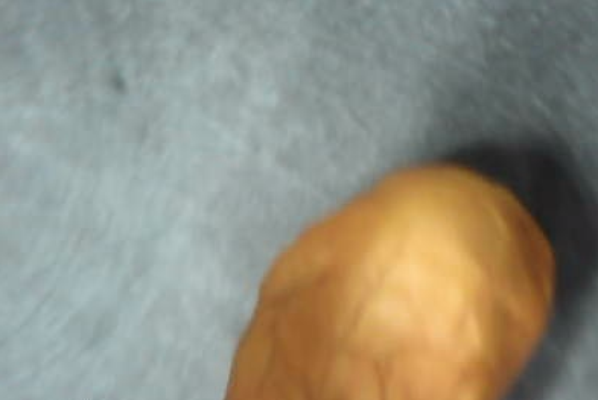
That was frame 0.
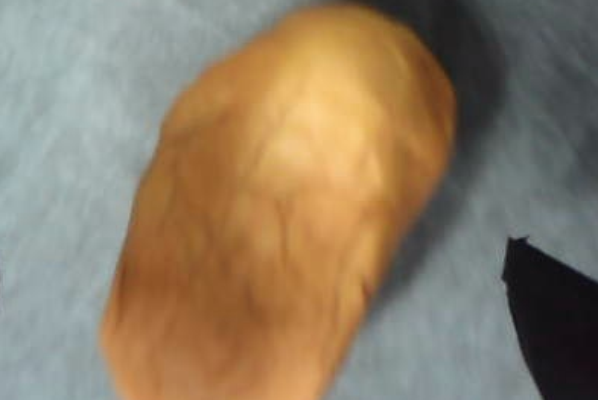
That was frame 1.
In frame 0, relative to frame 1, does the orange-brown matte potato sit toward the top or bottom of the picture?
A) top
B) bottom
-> B
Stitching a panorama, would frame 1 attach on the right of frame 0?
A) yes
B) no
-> A
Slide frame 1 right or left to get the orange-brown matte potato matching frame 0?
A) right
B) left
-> A
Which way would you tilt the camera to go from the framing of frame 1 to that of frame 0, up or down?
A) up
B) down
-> A
